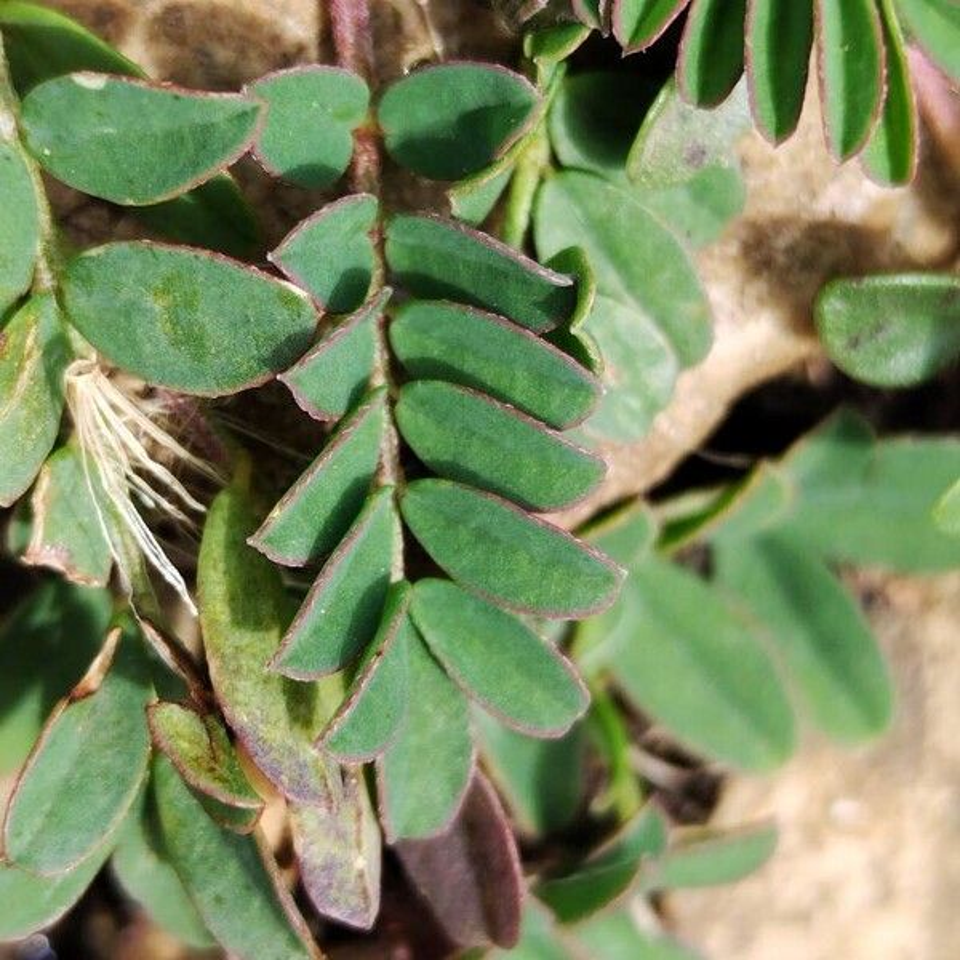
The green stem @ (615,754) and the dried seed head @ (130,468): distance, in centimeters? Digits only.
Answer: 3.5
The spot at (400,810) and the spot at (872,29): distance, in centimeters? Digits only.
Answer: 3.7
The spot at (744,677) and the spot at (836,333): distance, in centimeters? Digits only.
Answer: 2.0
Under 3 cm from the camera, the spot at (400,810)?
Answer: No.
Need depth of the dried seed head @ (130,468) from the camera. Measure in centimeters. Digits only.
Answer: 8.5
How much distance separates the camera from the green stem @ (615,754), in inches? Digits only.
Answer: 4.2
